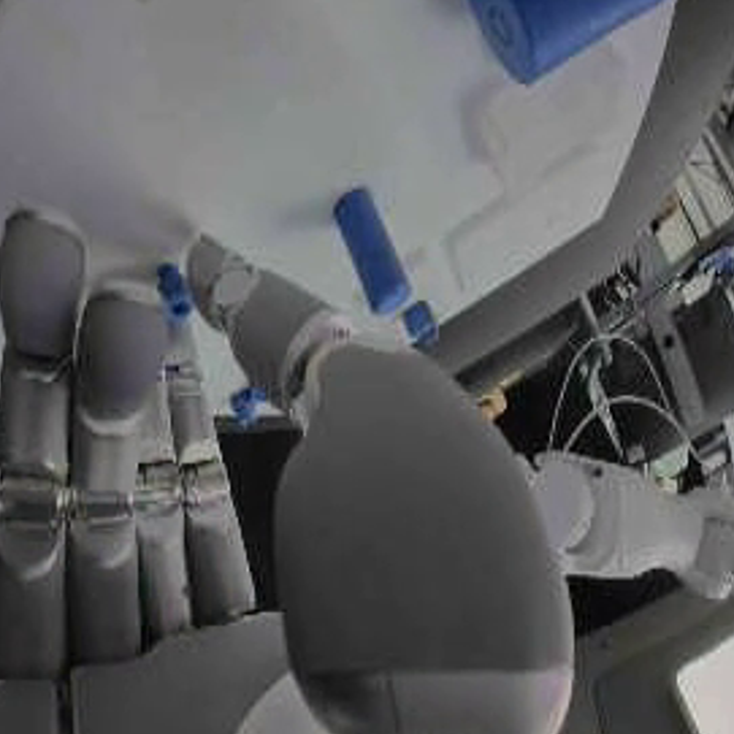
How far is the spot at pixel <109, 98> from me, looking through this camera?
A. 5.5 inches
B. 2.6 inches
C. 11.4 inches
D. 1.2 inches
B
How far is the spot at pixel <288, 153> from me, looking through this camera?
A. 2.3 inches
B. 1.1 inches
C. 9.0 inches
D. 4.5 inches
D
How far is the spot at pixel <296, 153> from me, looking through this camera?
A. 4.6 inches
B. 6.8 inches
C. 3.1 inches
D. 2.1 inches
A
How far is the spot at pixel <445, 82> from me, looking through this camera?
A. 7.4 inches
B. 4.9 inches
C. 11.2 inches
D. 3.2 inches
B
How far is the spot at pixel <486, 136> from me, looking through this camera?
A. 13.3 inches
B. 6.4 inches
B
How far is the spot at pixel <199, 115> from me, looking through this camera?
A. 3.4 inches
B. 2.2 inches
A
